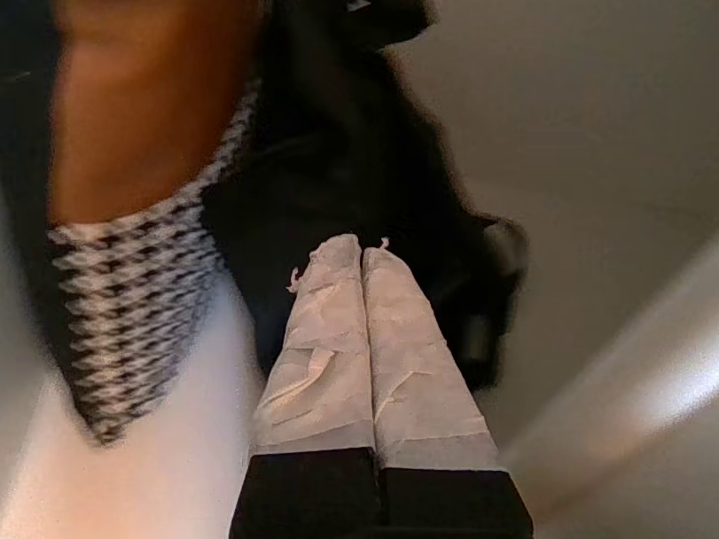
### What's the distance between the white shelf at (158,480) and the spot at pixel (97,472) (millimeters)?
47 mm

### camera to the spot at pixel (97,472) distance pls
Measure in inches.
16.2 in

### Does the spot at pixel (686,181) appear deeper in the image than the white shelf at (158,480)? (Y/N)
Y

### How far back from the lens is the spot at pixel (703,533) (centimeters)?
47.6 cm

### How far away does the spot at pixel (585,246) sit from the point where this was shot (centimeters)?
73.1 cm

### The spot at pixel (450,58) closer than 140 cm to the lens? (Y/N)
Y

